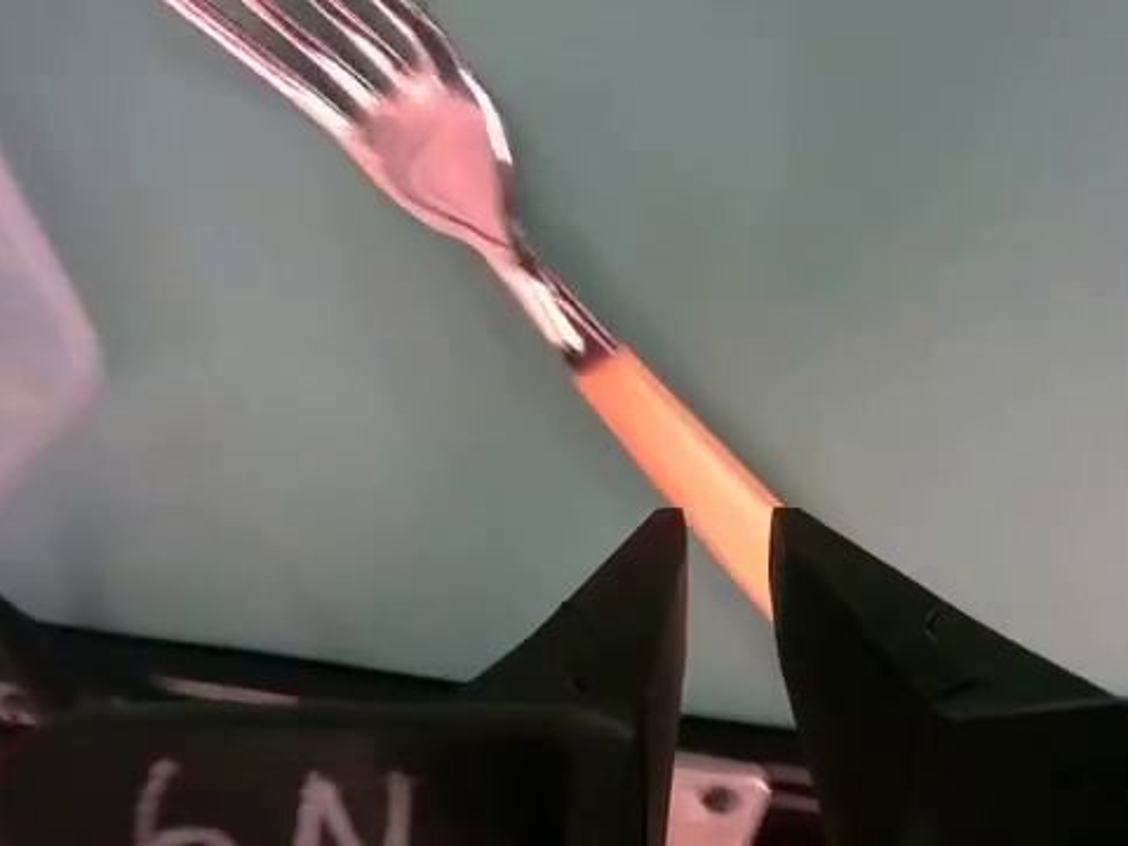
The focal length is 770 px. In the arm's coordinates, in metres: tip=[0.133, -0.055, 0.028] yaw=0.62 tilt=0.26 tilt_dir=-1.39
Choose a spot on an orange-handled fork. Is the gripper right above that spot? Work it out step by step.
Orange-handled fork: at (630, 410)
Where the gripper would land: (752, 395)
Gap right in the image ≈ -0.022 m
Gap up in the image ≈ -0.002 m
Image right, in the arm's axes = (cos(yaw), sin(yaw)) = (cos(0.62), sin(0.62)) = (0.814, 0.581)
Image up, in the arm's axes = (-sin(yaw), cos(yaw)) = (-0.581, 0.814)
Move = gap right × image right + gap up × image up = -0.022 × (0.814, 0.581) + (-0.002) × (-0.581, 0.814) = (-0.017, -0.014) m
Target = tip + move = (0.133, -0.055) + (-0.017, -0.014) = (0.116, -0.069) m
Length of the move = √((-0.017)² + (-0.014)²) = 0.022 m
Lined up (within 0.02 m)? 0.022 ≥ 0.02, so no
